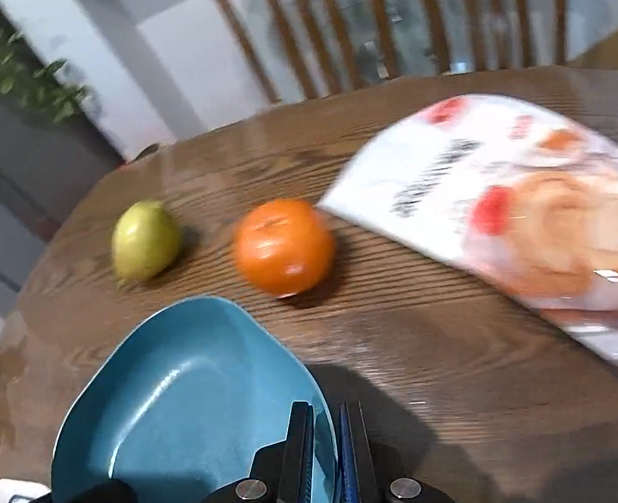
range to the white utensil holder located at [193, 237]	not found
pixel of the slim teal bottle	slim teal bottle not visible
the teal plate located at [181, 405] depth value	16cm
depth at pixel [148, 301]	29cm
